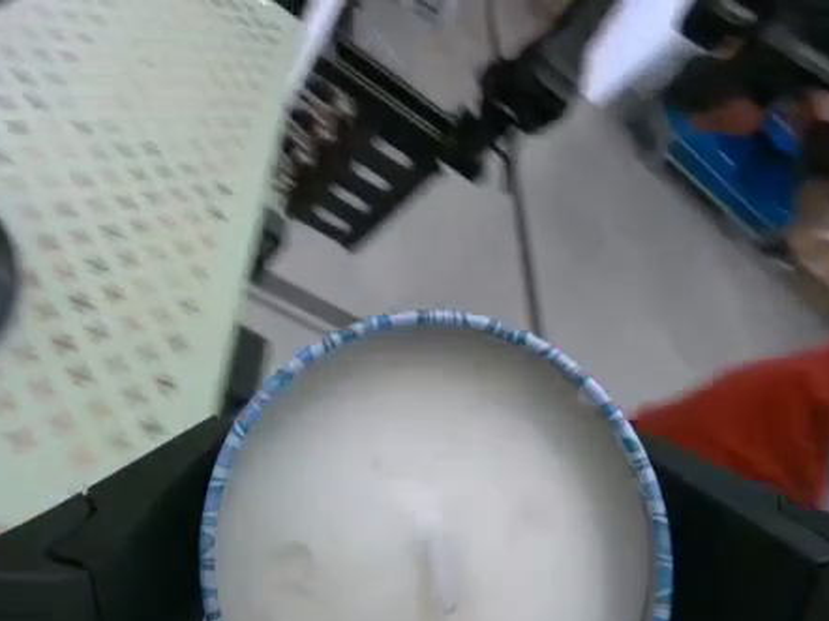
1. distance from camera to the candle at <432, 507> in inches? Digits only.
3.5
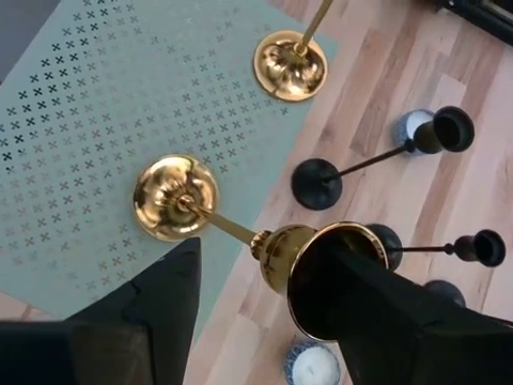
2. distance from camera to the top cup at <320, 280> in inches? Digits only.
3.8
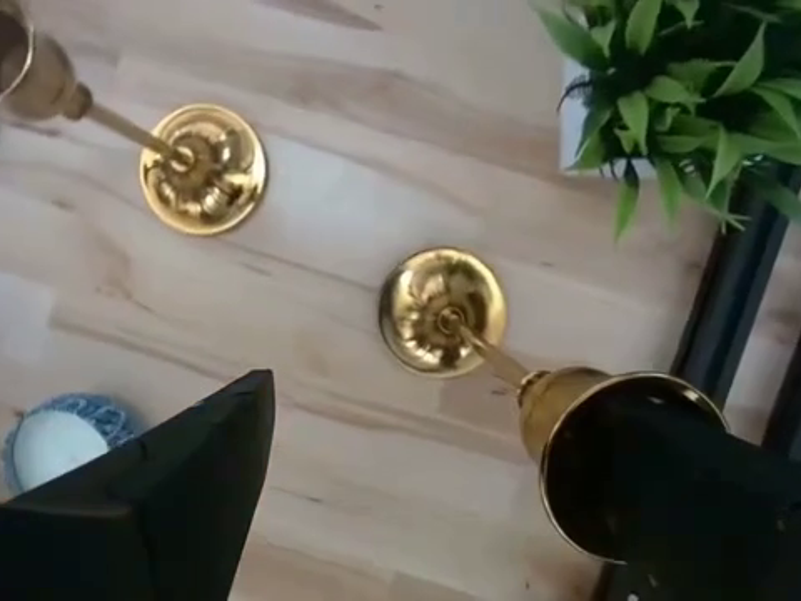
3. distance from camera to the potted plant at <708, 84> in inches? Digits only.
6.0
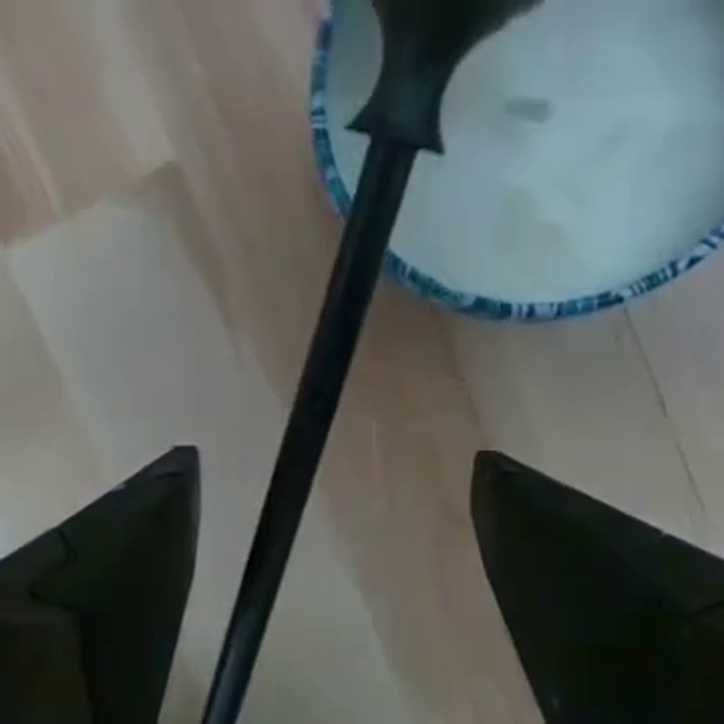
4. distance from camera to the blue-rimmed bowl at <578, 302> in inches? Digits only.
3.1
